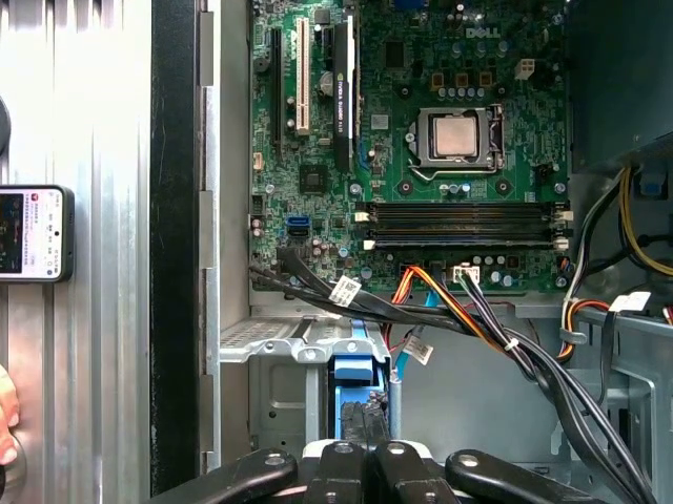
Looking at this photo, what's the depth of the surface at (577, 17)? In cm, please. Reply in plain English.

Looks like 31.5 centimetres.

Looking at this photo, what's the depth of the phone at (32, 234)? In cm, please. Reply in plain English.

Looks like 33.1 centimetres.

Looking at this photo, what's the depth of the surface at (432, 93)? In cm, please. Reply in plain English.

Looks like 32.0 centimetres.

